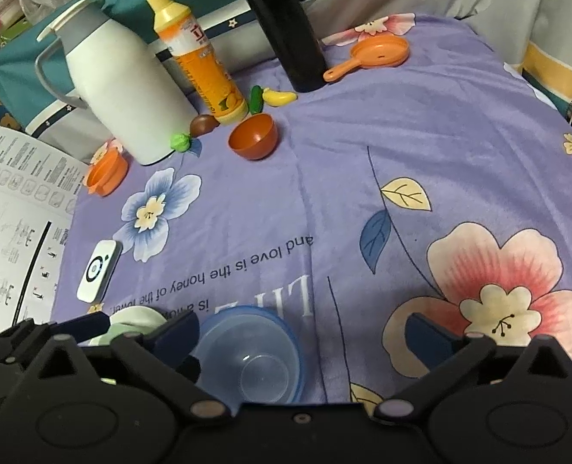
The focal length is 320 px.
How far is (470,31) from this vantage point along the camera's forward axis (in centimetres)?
39.0

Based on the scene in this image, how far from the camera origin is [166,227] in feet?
1.340

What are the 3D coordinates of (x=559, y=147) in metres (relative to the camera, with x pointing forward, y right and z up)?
(0.236, 0.286, 0.092)

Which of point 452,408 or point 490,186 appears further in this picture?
point 490,186

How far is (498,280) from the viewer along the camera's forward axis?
0.686 feet

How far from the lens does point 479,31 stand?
1.332 ft

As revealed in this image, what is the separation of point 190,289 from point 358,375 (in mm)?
200

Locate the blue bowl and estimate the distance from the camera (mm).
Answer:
(246, 313), 250 mm

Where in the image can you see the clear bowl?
[259, 363]

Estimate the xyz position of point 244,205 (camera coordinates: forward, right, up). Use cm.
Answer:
(36.9, -4.8, 3.1)

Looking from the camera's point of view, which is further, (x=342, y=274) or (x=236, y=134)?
(x=236, y=134)

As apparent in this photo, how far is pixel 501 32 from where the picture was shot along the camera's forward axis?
1.237ft

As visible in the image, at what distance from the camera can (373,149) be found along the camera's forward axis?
0.331 meters

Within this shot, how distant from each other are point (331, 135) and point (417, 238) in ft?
0.578

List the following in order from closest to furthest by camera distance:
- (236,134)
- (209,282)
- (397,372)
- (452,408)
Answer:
1. (452,408)
2. (397,372)
3. (209,282)
4. (236,134)

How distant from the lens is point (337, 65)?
454mm

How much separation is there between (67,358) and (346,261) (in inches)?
9.29

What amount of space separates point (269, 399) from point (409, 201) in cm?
21.4

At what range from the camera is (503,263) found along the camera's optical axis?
213 millimetres
